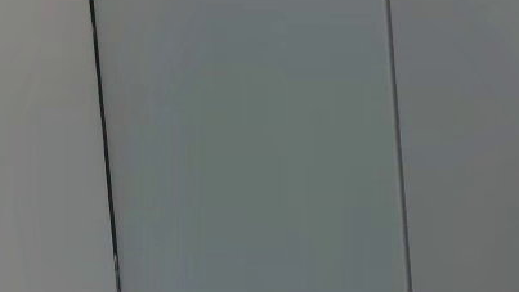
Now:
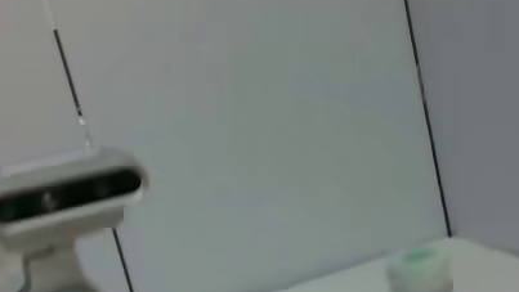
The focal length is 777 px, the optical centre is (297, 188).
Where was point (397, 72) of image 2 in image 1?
[89, 263]
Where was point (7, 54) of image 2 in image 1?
out of view
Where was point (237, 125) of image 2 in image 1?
out of view
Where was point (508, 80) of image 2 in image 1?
[211, 291]
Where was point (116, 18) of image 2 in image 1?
out of view
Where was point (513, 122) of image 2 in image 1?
out of view
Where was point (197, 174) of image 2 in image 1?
out of view
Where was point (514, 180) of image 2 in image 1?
out of view
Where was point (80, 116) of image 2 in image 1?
out of view
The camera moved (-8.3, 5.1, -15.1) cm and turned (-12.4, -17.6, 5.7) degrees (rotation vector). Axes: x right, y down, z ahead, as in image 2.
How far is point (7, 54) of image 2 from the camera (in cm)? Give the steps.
In image 1: out of view, so can't triangulate
Estimated depth ≈ 81.4 cm
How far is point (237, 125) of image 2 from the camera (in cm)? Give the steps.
In image 1: out of view, so can't triangulate
Estimated depth ≈ 90.0 cm
